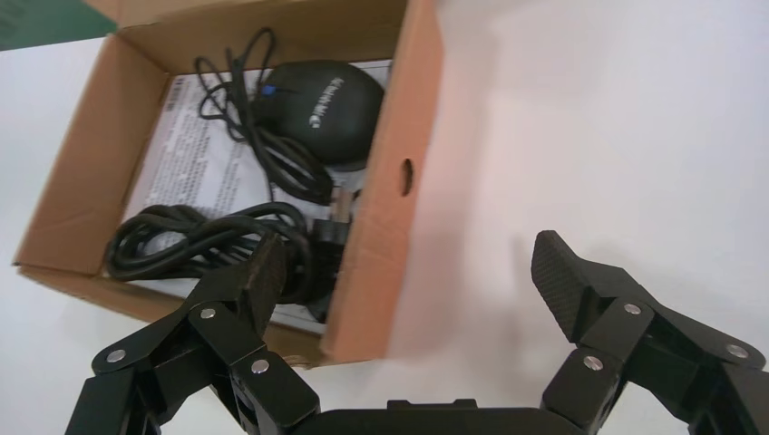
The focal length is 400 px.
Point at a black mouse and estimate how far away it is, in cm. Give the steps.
Location: (318, 100)
Opposite edges: (303, 144), (346, 63)
Span in the image = sqrt((346 - 303)^2 + (144 - 63)^2) = 92 px
Real span ≈ 5.0 cm
Depth = focal length * real span / span in the image = 400 * 5.0 / 92 = 21.7 cm
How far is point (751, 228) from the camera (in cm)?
15.8
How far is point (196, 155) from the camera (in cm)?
28.0
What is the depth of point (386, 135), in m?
0.167
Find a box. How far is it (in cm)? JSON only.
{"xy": [171, 31], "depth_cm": 26.4}
